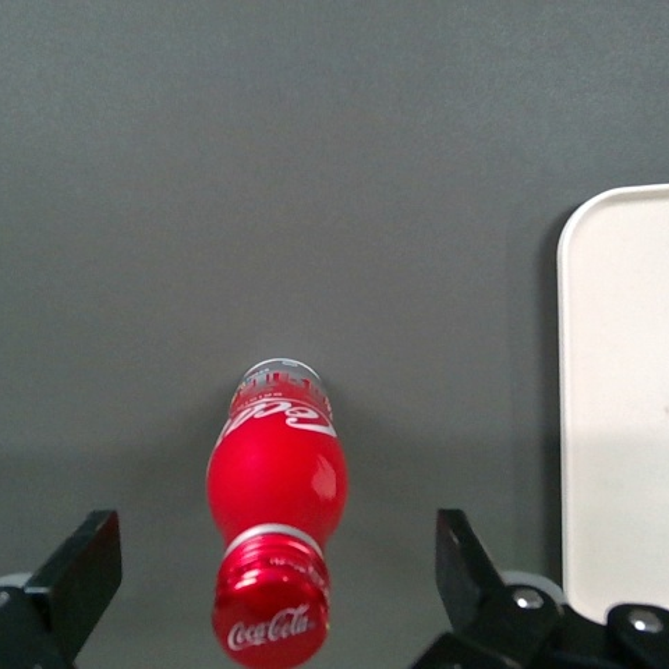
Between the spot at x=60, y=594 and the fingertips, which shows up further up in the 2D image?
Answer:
the fingertips
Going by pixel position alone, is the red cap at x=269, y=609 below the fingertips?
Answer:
yes
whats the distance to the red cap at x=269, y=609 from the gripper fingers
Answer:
1.4 in
